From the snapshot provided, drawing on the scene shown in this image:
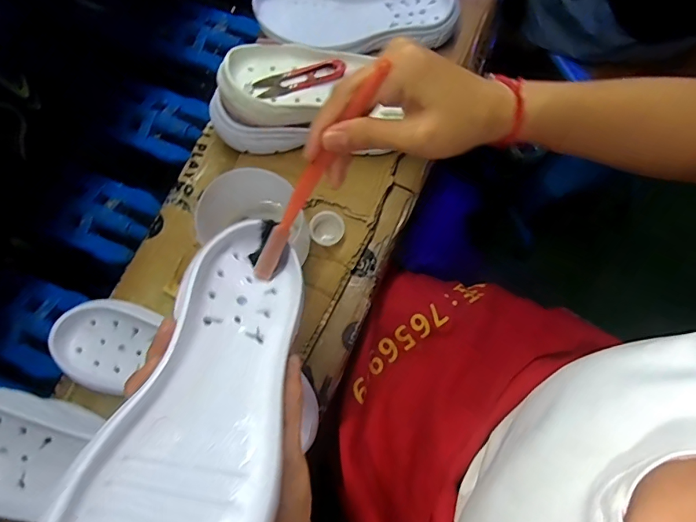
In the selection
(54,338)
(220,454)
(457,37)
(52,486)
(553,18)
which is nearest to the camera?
(220,454)

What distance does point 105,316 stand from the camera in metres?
0.43

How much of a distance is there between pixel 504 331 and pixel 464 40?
36.8cm

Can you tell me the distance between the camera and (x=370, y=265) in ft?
1.53

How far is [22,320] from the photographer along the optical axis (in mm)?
484

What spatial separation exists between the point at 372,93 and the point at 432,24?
334 mm

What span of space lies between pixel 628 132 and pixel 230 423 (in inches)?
13.06

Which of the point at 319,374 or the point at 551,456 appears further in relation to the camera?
the point at 319,374

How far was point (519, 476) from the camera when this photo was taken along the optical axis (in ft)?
0.85

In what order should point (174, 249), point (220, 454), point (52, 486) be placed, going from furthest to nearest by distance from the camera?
1. point (174, 249)
2. point (52, 486)
3. point (220, 454)

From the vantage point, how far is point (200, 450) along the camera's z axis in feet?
0.77

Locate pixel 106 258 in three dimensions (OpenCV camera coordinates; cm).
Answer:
(-27.9, -0.3, 50.5)

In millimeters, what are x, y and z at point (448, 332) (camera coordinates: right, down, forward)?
(113, 80, 490)

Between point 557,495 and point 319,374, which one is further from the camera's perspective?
point 319,374

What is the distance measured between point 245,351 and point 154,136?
1.283ft

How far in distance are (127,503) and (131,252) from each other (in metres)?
0.36

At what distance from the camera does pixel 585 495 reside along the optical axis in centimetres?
23.0

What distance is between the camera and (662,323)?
1140 millimetres

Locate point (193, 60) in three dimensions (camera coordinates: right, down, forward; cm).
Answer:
(-20.7, -26.9, 58.5)

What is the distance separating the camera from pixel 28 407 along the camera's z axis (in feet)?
1.18

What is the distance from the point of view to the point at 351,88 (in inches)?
9.95

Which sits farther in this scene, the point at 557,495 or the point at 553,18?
the point at 553,18

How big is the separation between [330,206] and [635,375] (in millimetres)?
314
